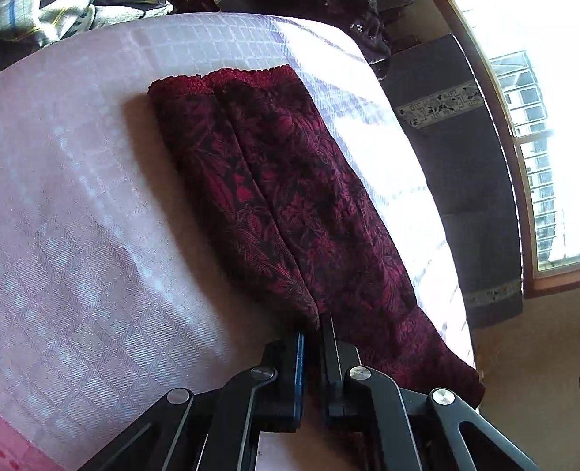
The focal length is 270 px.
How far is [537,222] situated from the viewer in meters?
1.112

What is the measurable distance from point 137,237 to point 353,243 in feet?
0.356

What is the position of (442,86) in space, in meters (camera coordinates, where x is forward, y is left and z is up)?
(0.822, -0.582, 0.594)

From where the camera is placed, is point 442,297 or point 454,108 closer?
point 442,297

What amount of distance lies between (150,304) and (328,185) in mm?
102

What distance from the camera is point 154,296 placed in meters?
0.084

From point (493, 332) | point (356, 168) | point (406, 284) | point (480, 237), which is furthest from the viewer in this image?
point (493, 332)

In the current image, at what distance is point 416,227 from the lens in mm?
279

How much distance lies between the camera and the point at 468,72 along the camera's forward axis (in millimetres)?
748

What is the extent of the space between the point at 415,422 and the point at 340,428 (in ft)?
0.070

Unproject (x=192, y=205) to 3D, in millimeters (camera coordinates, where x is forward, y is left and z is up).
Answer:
(103, 39, 12)

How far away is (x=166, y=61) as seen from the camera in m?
0.101

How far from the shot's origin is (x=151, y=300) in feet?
0.271

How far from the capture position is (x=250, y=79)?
0.125 meters

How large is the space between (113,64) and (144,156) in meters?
0.050

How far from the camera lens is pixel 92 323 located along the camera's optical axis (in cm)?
6.6

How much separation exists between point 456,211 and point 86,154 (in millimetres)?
1228

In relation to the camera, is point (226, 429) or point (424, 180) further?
point (424, 180)

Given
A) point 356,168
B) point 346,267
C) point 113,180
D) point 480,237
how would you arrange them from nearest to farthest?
point 113,180, point 346,267, point 356,168, point 480,237

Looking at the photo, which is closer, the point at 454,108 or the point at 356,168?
the point at 356,168

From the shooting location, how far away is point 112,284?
0.074 metres

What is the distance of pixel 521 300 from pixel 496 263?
361 mm

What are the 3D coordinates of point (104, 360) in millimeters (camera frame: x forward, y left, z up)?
(65, 60, -39)
